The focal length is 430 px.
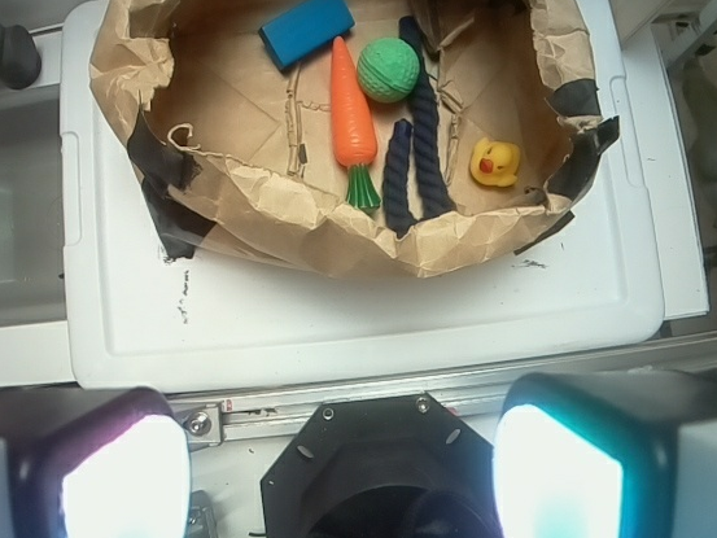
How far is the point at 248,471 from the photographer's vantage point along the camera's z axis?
0.276 m

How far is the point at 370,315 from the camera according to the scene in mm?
287

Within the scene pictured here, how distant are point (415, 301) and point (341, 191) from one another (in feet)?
0.294

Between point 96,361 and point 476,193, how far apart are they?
285 mm

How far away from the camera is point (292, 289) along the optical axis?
28.6cm

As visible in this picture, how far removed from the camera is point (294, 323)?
284 mm

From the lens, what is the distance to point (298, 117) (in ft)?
0.968

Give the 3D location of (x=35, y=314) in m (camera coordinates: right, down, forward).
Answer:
(-0.228, 0.033, 0.278)

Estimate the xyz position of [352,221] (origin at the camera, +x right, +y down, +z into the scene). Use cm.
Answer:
(-0.3, -2.0, 18.0)

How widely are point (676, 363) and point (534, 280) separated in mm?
118

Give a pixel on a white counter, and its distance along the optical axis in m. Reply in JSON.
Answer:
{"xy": [359, 315], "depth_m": 0.286}

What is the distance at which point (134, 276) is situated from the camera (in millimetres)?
282

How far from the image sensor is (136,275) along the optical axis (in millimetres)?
282

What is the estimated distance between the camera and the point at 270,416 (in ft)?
0.916

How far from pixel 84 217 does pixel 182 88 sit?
0.115 meters

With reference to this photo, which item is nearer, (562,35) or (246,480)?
(562,35)

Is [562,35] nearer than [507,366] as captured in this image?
Yes
